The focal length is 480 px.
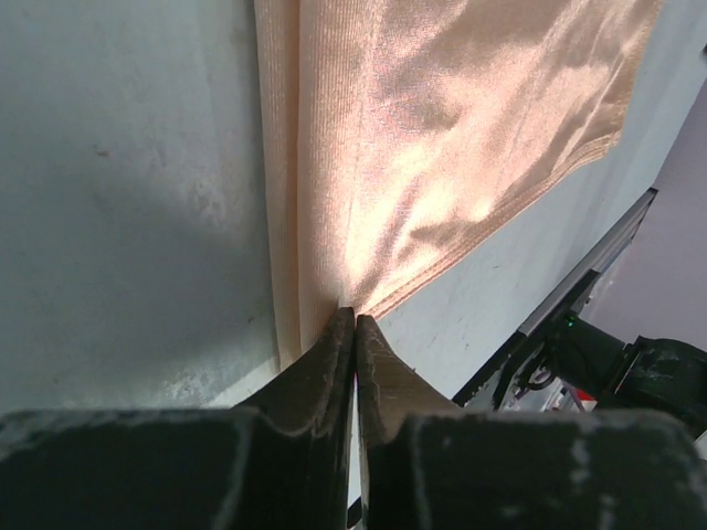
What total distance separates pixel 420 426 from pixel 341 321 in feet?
0.32

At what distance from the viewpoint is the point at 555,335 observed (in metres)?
0.46

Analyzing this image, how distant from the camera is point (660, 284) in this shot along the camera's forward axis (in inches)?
27.62

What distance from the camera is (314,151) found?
0.341 ft

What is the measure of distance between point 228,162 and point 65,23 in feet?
0.12

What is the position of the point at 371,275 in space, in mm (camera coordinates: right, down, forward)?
(6, 3, 155)

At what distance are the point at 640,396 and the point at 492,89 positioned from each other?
0.35m

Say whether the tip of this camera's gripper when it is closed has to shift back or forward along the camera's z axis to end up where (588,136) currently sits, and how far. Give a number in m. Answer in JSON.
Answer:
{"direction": "forward", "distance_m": 0.114}

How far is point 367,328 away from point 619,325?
30.89 inches

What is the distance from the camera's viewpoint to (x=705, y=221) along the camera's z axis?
626mm

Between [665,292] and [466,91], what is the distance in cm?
70.6

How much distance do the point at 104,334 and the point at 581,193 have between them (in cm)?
32.9

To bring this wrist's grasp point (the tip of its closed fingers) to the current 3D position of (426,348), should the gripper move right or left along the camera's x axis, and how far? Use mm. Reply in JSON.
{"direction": "right", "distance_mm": 38}

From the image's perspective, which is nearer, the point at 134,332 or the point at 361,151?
the point at 134,332

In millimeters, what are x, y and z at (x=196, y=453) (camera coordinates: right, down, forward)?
(-11, 13, 32)

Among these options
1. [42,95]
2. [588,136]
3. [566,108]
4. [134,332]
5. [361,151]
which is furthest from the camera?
[588,136]

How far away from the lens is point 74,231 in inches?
3.06

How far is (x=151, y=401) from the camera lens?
0.359 ft

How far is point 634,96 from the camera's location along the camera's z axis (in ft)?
1.05

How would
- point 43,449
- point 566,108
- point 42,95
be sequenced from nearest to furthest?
point 43,449, point 42,95, point 566,108

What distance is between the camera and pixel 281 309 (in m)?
0.13

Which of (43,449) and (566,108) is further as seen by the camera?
(566,108)

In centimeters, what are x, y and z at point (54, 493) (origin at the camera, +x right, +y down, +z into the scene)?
(-1.9, 1.5, 3.0)

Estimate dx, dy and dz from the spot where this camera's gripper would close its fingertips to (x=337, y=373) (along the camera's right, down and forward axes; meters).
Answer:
(-0.002, 0.004, -0.053)

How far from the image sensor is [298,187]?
0.357 ft

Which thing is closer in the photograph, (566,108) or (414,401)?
(414,401)

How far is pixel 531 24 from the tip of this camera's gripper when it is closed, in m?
0.12
